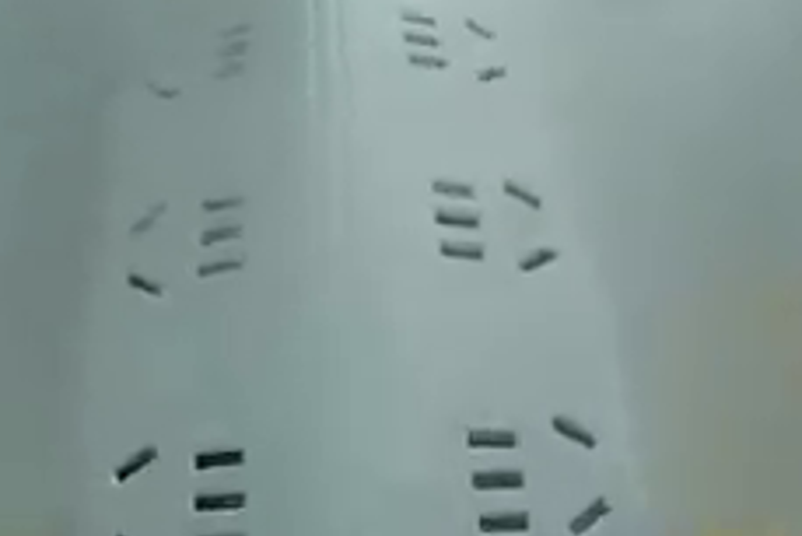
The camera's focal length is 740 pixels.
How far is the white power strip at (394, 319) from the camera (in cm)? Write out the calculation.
True size ≈ 8.8 cm
Opposite edges: (75, 371), (604, 285)
Apparent size = √((604 − 75)² + (371 − 285)²) = 536 px
Distance = focal length × true size ÷ apparent size = 740 × 8.8 ÷ 536 = 12.1 cm
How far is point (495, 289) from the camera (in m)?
0.115
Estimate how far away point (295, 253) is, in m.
0.116
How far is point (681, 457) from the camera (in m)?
0.131
